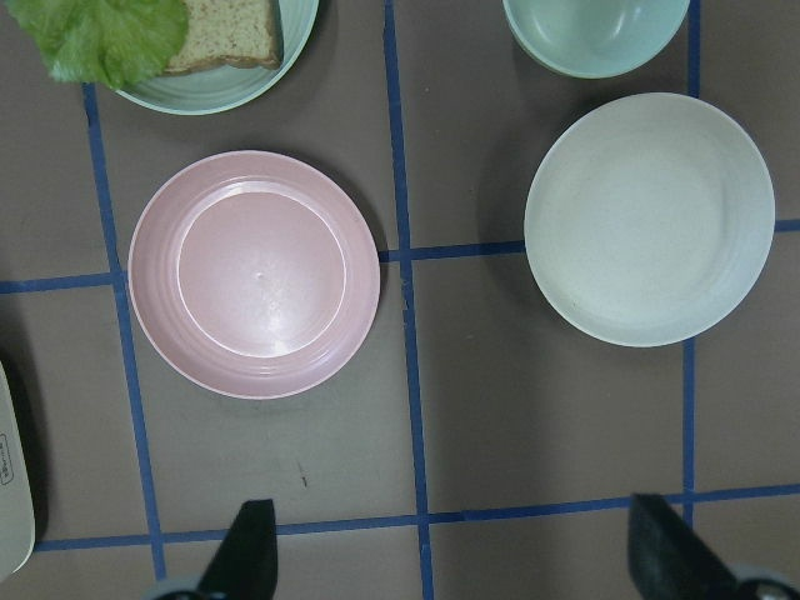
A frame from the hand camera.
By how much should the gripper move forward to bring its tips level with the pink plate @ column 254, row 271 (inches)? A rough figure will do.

13

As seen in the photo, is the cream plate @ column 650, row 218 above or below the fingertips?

above

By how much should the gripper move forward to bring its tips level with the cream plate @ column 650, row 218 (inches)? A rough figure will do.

13

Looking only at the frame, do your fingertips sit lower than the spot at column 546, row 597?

no

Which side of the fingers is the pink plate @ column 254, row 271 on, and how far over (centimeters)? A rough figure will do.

14 left

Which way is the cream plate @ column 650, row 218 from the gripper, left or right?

right

